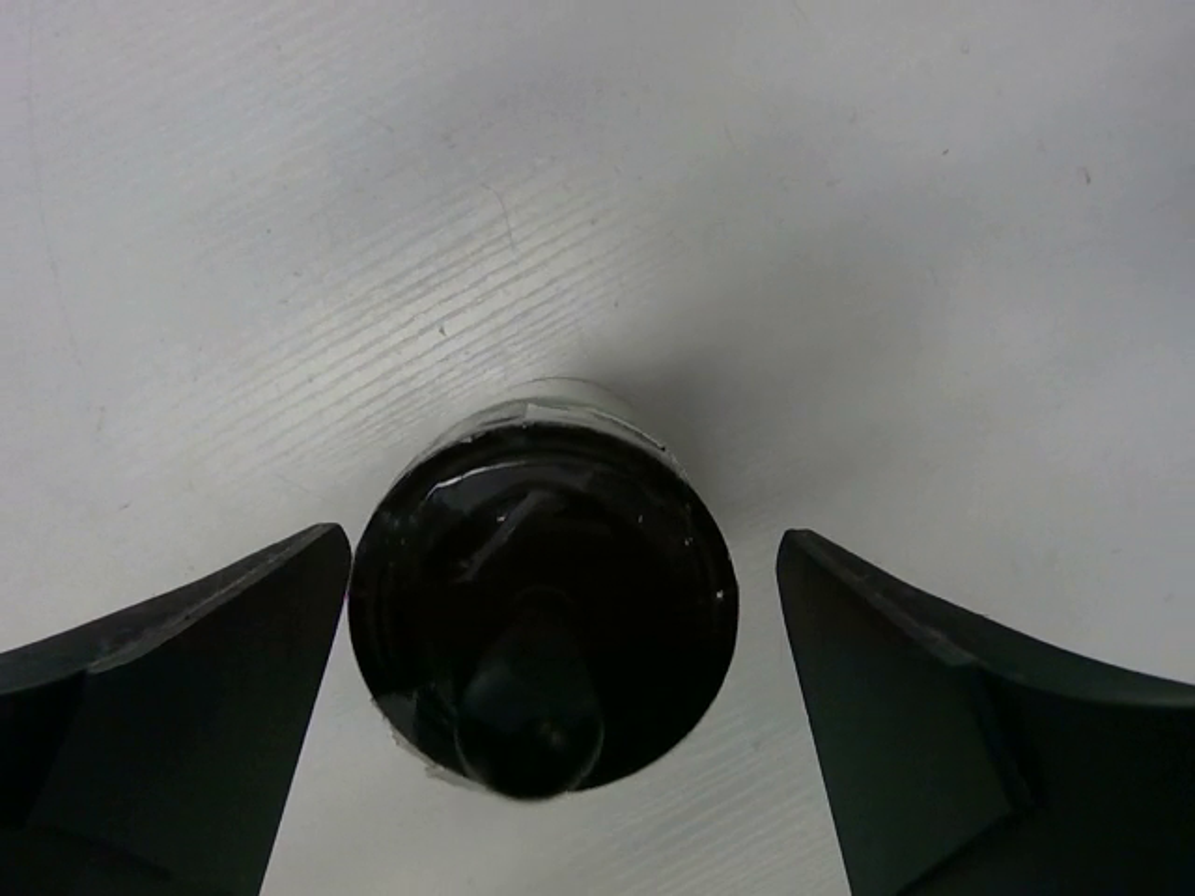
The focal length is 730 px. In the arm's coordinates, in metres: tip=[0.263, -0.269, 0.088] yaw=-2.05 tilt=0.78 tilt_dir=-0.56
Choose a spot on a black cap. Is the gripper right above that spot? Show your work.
Black cap: at (542, 635)
Going straight down, the gripper lands at: (561, 543)
Offset right in the image ≈ -0.004 m
Offset up in the image ≈ 0.000 m
Image right, in the arm's axes = (cos(yaw), sin(yaw)) = (cos(-2.05), sin(-2.05)) = (-0.461, -0.887)
Image up, in the arm's axes = (-sin(yaw), cos(yaw)) = (0.887, -0.461)
Move = offset right * image right + offset up * image up = -0.004 * (-0.461, -0.887) + 0.000 * (0.887, -0.461) = (0.002, 0.004) m
New position = tip + move = (0.263, -0.269) + (0.002, 0.004) = (0.265, -0.265) m
Length of the move = sqrt(0.002^2 + 0.004^2) = 0.004 m
Lined up (within 0.02 m)? 0.004 < 0.02, so yes
